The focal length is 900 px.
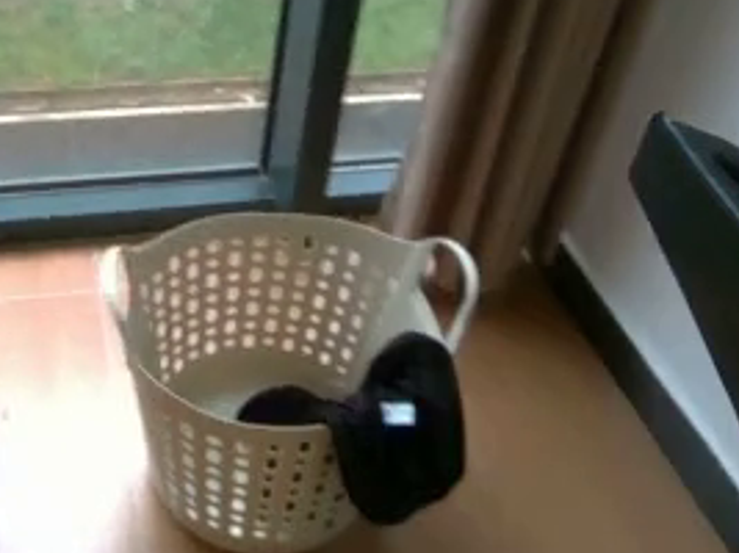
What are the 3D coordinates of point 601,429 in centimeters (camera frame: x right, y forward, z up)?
(35.2, 147.9, -23.5)

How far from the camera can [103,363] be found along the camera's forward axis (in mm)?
1411

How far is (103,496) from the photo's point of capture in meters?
1.240

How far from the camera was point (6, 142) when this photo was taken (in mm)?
1513

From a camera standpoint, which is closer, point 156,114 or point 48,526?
point 48,526

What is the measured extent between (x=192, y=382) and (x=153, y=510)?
202mm

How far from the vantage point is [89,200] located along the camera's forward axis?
1610 mm

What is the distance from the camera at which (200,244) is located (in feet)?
4.180

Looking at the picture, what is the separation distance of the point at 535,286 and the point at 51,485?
3.062ft

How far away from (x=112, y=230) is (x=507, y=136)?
2.399 feet

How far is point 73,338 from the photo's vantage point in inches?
56.86

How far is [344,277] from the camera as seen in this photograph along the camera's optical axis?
1.269 meters

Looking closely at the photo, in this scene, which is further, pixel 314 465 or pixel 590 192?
pixel 590 192

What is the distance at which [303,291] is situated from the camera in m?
1.321

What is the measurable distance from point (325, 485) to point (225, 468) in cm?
12.9

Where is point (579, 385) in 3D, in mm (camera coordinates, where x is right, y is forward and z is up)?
(335, 1544, -175)

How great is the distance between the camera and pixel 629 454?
1.453 meters

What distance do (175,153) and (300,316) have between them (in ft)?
1.751

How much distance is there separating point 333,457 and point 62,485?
428mm

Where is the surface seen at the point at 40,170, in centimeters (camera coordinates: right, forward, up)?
(-61.4, 158.8, 19.6)
